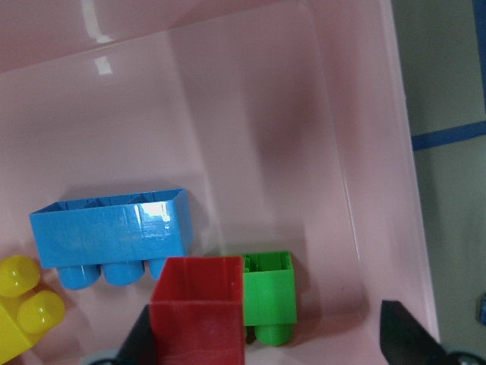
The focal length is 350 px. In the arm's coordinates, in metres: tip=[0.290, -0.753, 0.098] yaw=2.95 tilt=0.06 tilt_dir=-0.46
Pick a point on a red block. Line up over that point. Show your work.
Red block: pixel (216, 334)
Going straight down, the gripper lands at: (269, 251)
Gap right in the image ~ -0.019 m
Gap up in the image ~ 0.005 m, ignoring height (the point only appears below the landing spot because of the viewpoint)
Image right, in the arm's axes = (cos(yaw), sin(yaw)) = (cos(2.95), sin(2.95)) = (-0.982, 0.190)
Image up, in the arm's axes = (-sin(yaw), cos(yaw)) = (-0.190, -0.982)
Move = gap right * image right + gap up * image up = -0.019 * (-0.982, 0.190) + 0.005 * (-0.190, -0.982) = (0.018, -0.009) m
New position = tip + move = (0.290, -0.753) + (0.018, -0.009) = (0.308, -0.762) m
Length of the move = sqrt(0.018**2 + (-0.009)**2) = 0.02012 m
Lined up before moving (within 0.02 m)? 0.02012 >= 0.02, so no
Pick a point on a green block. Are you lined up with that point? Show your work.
Green block: pixel (269, 281)
Going straight down, the gripper lands at: (269, 251)
Gap right in the image ~ 0.000 m
Gap up in the image ~ -0.011 m
Image right, in the arm's axes = (cos(yaw), sin(yaw)) = (cos(2.95), sin(2.95)) = (-0.982, 0.190)
Image up, in the arm's axes = (-sin(yaw), cos(yaw)) = (-0.190, -0.982)
Move = gap right * image right + gap up * image up = 0.000 * (-0.982, 0.190) + (-0.011) * (-0.190, -0.982) = (0.002, 0.011) m
New position = tip + move = (0.290, -0.753) + (0.002, 0.011) = (0.292, -0.742) m
Length of the move = sqrt(0.002**2 + 0.011**2) = 0.011 m
Lined up (within 0.02 m)? 0.011 < 0.02, so yes
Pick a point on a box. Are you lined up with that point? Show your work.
Box: pixel (259, 106)
Going straight down, the gripper lands at: (269, 251)
Gap right in the image ~ -0.005 m
Gap up in the image ~ 0.101 m
Image right, in the arm's axes = (cos(yaw), sin(yaw)) = (cos(2.95), sin(2.95)) = (-0.982, 0.190)
Image up, in the arm's axes = (-sin(yaw), cos(yaw)) = (-0.190, -0.982)
Move = gap right * image right + gap up * image up = -0.005 * (-0.982, 0.190) + 0.101 * (-0.190, -0.982) = (-0.014, -0.100) m
New position = tip + move = (0.290, -0.753) + (-0.014, -0.100) = (0.276, -0.853) m
Length of the move = sqrt((-0.014)**2 + (-0.100)**2) = 0.101 m
Lined up (within 0.02 m)? 0.101 >= 0.02, so no
